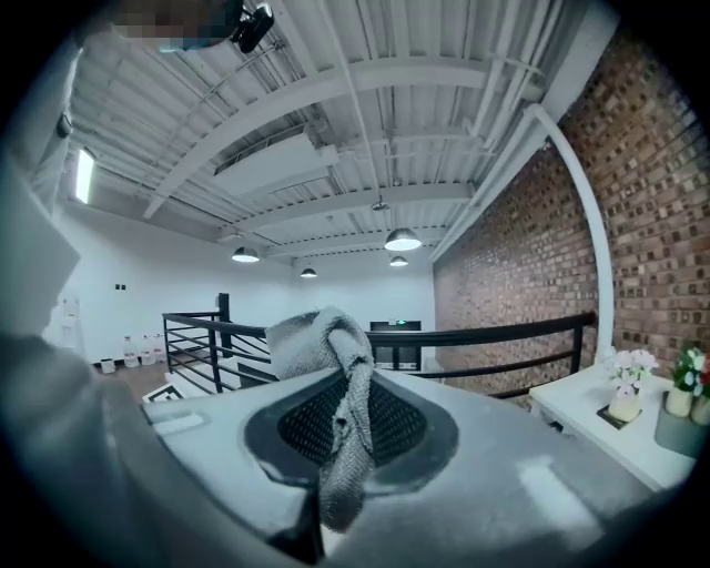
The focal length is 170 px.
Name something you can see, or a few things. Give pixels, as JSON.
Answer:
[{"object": "cloth", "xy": [353, 386]}]

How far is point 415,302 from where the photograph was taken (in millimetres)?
5988

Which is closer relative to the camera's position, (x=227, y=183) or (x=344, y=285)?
(x=227, y=183)

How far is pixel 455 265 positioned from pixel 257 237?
5.454 metres

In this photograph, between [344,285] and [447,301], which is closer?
[447,301]

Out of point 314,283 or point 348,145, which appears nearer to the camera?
point 348,145

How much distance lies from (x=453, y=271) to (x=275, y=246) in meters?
5.474

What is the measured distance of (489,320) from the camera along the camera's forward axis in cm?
213.1

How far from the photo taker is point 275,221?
3.109 meters

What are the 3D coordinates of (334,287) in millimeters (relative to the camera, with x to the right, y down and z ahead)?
(-816, 52, 6454)

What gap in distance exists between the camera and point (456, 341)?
765 millimetres

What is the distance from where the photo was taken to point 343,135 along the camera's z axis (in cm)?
156.1

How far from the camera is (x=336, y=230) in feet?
14.833

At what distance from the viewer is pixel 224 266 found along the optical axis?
12.759ft

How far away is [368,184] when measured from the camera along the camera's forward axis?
256.3 cm

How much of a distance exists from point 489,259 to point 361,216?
2778 mm

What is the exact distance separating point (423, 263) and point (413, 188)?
3814 mm

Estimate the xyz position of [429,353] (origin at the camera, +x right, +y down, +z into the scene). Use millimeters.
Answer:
(2929, 2636, 6063)
